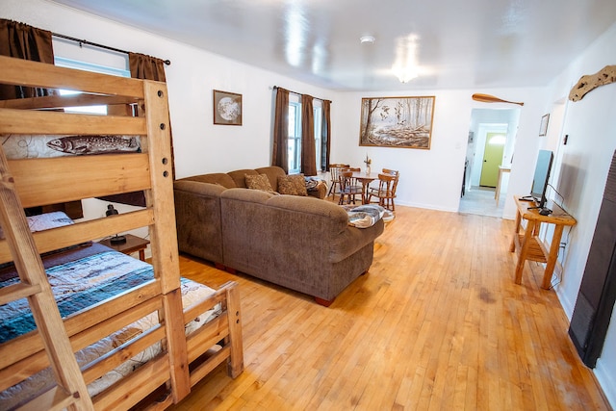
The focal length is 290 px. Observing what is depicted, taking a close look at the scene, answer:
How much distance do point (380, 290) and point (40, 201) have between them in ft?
8.53

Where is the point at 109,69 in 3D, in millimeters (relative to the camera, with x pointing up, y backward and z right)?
(1308, -2844, -1916)

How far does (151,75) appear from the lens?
3.04 meters

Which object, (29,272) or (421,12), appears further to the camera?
(421,12)

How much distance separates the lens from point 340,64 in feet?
13.3

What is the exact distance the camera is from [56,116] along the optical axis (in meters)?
0.87

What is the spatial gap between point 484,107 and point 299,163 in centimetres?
365

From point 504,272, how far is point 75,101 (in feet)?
13.1

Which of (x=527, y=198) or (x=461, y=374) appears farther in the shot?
(x=527, y=198)

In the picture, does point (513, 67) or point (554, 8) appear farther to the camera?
point (513, 67)

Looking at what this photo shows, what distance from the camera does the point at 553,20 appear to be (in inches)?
92.6

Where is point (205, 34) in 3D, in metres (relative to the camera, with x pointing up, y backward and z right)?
(1.78, -3.06, -1.06)

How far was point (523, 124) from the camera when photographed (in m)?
5.30

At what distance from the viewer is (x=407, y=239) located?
14.2 feet

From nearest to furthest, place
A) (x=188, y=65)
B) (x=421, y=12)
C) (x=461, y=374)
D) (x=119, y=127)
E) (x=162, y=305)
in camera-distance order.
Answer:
(x=119, y=127), (x=162, y=305), (x=461, y=374), (x=421, y=12), (x=188, y=65)

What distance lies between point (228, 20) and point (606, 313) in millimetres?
3552

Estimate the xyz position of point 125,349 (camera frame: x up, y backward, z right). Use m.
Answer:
(-0.56, -1.15, -0.71)

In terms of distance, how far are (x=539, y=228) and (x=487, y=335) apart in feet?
8.79

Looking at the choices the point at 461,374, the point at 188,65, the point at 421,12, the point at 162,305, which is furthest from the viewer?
the point at 188,65

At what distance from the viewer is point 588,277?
81.5 inches

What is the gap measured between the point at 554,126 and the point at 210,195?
190 inches

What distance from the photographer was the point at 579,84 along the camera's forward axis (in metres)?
2.97

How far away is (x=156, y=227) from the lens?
1.17m
